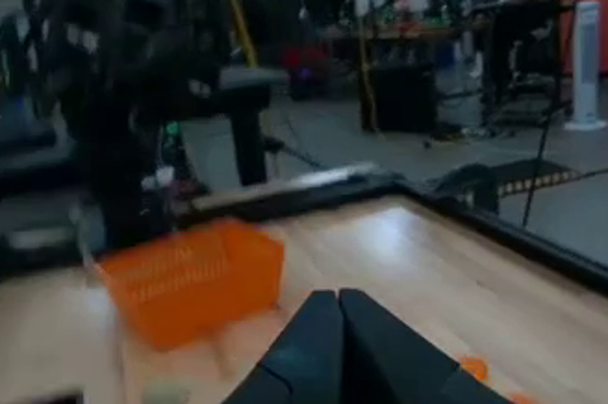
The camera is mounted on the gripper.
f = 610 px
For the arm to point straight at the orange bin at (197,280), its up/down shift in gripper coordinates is 18 cm down.
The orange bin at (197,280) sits 41 cm from the gripper's fingertips.
